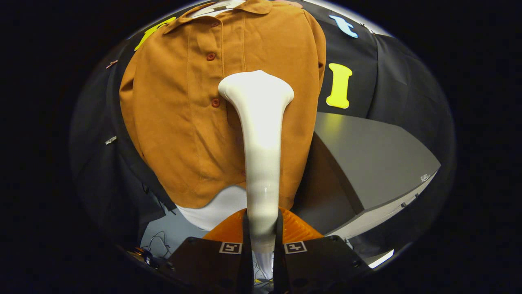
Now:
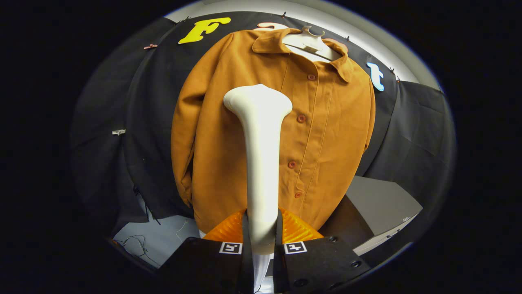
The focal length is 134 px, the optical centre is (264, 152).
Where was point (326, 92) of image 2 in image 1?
[236, 28]
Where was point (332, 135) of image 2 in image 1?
[256, 61]
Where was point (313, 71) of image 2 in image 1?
[215, 20]
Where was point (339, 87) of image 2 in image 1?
[253, 19]
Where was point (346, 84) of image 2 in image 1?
[263, 15]
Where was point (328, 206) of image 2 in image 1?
[293, 155]
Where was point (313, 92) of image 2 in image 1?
[219, 33]
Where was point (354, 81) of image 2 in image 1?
[275, 12]
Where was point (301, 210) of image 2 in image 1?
hidden
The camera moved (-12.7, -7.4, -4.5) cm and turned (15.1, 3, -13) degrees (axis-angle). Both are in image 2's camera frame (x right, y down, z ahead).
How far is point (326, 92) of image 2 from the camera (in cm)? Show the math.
In image 1: (236, 28)
Lens distortion: too large to triangulate
Depth by eye ≈ 22.0 cm
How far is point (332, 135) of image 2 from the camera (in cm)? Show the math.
In image 1: (256, 61)
Lens distortion: too large to triangulate
Depth by eye ≈ 24.3 cm
